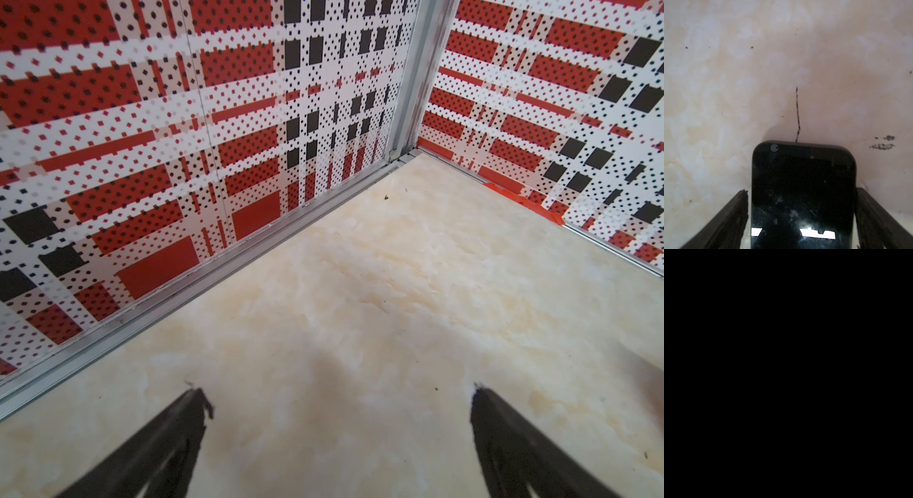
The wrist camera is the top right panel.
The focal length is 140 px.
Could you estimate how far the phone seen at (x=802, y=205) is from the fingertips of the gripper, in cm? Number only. 0.3
